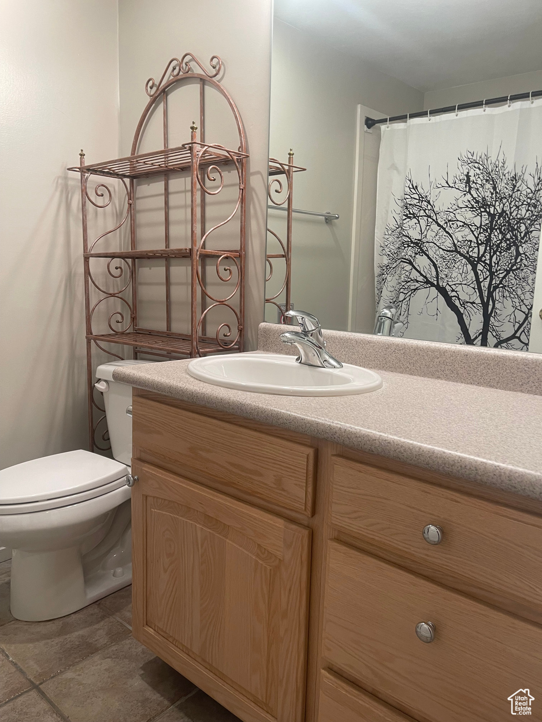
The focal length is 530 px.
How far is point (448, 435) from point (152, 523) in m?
0.79

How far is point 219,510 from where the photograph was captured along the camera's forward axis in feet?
3.68

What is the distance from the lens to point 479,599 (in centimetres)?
77

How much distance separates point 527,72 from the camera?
1.16 metres

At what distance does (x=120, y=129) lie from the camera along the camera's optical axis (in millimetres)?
2215

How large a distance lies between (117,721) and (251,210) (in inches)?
58.9

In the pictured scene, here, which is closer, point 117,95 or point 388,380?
point 388,380

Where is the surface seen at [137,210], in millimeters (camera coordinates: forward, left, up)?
(2193, 550, 620)

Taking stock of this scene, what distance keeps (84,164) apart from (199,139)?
0.51 metres

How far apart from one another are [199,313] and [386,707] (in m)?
1.39

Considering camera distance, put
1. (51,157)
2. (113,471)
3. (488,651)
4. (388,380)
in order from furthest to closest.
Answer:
(51,157)
(113,471)
(388,380)
(488,651)

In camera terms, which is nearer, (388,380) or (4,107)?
(388,380)

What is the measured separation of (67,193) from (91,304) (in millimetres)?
442

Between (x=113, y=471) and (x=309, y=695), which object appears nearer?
(x=309, y=695)

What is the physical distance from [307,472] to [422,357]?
538 millimetres

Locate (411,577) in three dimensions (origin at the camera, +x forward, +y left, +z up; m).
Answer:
(0.83, -0.22, -0.34)

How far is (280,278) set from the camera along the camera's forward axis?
1714 mm

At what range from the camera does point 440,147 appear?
1298mm

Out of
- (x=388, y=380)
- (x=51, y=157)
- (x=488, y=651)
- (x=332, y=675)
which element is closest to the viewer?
(x=488, y=651)

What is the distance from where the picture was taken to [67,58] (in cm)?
201

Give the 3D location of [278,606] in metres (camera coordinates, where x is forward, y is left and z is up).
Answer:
(1.03, -0.01, -0.48)

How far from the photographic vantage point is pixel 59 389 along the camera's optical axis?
2109mm

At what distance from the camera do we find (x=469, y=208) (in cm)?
126
